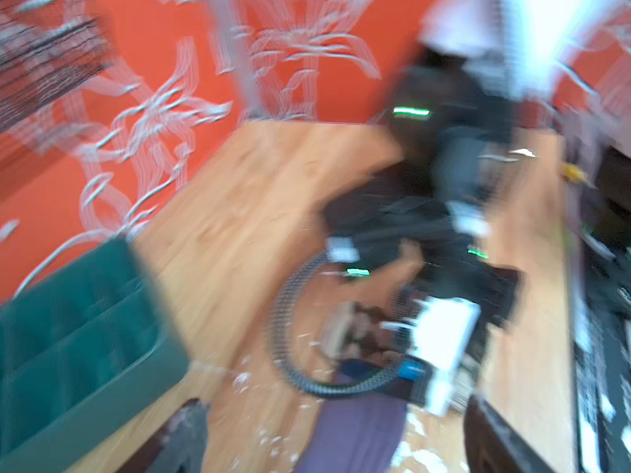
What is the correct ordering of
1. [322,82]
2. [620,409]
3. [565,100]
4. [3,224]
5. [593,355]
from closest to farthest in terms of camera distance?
[620,409]
[593,355]
[3,224]
[565,100]
[322,82]

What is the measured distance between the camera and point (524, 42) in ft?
0.56

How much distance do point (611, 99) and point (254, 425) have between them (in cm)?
76.2

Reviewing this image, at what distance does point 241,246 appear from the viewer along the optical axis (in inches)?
21.66

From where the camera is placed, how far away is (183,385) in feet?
1.36

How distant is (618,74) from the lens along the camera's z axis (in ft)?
1.70

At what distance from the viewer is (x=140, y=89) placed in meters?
0.63

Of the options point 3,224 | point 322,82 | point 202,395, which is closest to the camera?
point 202,395

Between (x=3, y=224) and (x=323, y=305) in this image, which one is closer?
(x=323, y=305)

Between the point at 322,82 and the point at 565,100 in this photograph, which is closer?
the point at 565,100

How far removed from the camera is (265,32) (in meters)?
0.75

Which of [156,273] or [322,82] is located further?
[322,82]

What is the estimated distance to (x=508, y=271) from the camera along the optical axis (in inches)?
11.03

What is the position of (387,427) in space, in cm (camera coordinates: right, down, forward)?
(7.3, 17.9, 31.8)

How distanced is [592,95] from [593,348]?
467mm

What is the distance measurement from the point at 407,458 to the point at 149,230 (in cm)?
57.3

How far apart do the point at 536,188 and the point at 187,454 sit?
56.0 centimetres

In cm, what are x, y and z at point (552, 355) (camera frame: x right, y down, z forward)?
(25.5, 11.9, 33.1)

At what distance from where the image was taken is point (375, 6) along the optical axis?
0.61 m

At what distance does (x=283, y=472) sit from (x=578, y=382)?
313 mm

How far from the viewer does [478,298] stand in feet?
0.88

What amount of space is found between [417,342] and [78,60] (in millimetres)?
649

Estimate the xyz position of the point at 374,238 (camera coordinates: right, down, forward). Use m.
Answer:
(0.044, 0.001, 0.234)
